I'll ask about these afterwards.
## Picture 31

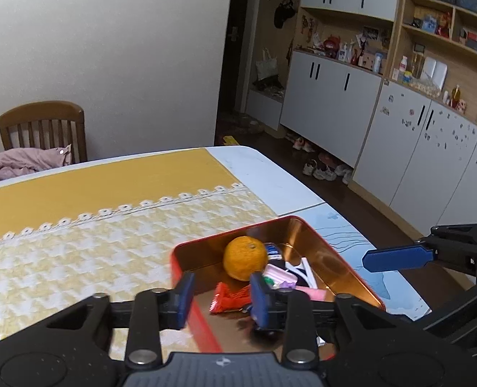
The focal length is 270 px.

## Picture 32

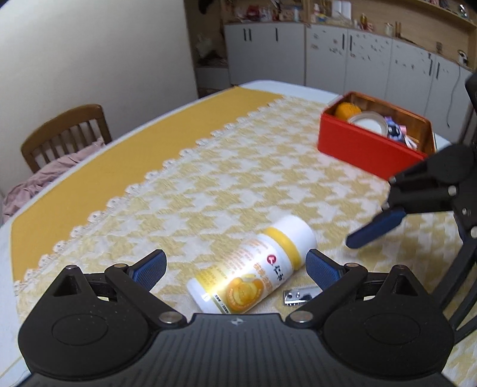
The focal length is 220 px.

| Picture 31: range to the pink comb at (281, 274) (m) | 0.31 |
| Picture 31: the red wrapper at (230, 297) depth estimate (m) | 0.28 |
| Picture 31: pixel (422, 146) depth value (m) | 1.52 |
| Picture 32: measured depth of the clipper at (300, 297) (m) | 0.17 |
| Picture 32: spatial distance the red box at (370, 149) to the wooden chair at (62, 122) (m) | 1.04 |
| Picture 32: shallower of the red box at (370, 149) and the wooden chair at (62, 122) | red box |
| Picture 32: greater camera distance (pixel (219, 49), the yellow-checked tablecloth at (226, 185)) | pixel (219, 49) |
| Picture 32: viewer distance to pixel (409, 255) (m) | 0.18 |
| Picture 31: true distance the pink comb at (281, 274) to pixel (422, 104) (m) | 1.81 |
